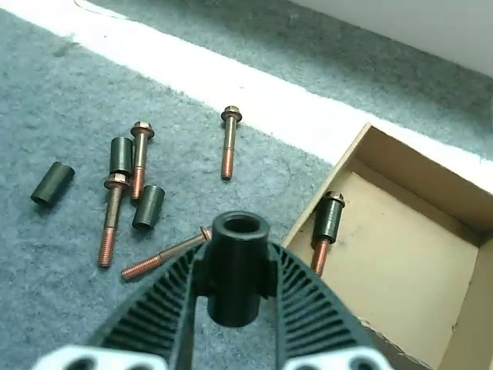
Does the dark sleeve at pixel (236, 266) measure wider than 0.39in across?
yes

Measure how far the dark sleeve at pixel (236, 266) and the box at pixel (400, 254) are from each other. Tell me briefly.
That's roughly 9in.

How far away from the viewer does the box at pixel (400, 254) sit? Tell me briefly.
12in, roughly.

